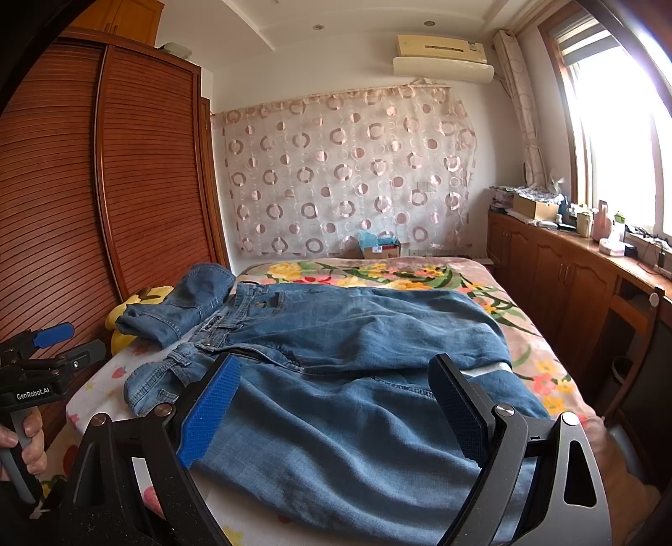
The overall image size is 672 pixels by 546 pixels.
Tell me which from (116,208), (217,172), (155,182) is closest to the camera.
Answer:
(116,208)

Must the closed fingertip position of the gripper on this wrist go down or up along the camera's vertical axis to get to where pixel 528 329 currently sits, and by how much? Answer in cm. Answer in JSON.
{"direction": "down", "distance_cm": 7.7}

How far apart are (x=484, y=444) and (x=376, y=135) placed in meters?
2.32

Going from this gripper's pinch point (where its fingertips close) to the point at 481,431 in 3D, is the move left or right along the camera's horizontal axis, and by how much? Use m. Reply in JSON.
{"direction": "right", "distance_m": 0.046}

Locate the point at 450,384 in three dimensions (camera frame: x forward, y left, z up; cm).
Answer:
(9.4, -4.7, -3.9)

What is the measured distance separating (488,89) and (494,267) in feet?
5.26

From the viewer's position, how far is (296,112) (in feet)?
6.53

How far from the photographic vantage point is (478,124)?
168.9cm

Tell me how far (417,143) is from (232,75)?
201.1 cm

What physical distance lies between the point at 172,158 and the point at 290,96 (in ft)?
4.44

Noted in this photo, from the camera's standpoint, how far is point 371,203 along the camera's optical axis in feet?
7.08

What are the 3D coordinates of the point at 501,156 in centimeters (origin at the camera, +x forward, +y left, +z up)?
(172.5, -144.5, 112.0)

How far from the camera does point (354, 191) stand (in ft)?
7.06

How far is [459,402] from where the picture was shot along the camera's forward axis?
8.3 cm

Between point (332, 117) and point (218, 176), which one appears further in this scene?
point (218, 176)

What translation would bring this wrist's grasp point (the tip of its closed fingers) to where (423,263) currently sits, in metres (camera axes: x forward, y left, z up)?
(1.129, -0.450, 0.156)

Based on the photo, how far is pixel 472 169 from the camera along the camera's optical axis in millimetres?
1836

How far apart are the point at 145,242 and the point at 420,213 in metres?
1.97

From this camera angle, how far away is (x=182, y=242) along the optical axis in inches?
53.80

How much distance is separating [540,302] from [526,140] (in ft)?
4.04

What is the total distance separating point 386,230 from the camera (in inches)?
86.44

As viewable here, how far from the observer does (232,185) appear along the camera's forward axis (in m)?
2.32

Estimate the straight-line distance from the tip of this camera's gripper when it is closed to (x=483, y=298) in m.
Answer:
0.85

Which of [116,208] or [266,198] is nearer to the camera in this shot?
[116,208]

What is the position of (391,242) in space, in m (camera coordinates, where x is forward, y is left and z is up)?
(2.064, -0.474, 0.357)

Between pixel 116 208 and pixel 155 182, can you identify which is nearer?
pixel 116 208

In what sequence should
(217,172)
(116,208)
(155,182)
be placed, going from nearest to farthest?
(116,208), (155,182), (217,172)
